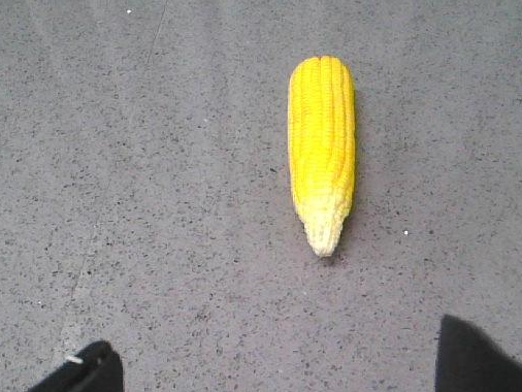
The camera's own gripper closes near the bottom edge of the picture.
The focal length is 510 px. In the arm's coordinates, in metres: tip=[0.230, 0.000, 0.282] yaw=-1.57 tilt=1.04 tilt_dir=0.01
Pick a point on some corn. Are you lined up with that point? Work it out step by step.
Corn: at (322, 143)
Where the gripper would land if lowered straight down: below the picture
Error right in the picture ~ 0.028 m
Error up in the picture ~ 0.216 m
Picture right, in the arm's axes = (cos(yaw), sin(yaw)) = (cos(-1.57), sin(-1.57)) = (0.001, -1.000)
Picture up, in the arm's axes = (-sin(yaw), cos(yaw)) = (1.000, 0.001)
Move = error right * picture right + error up * picture up = 0.028 * (0.001, -1.000) + 0.216 * (1.000, 0.001) = (0.216, -0.028) m
Target = tip + move = (0.230, 0.000) + (0.216, -0.028) = (0.446, -0.028) m
Length of the move = sqrt(0.216**2 + (-0.028)**2) = 0.218 m
Lined up (within 0.02 m)? 0.218 >= 0.02, so no
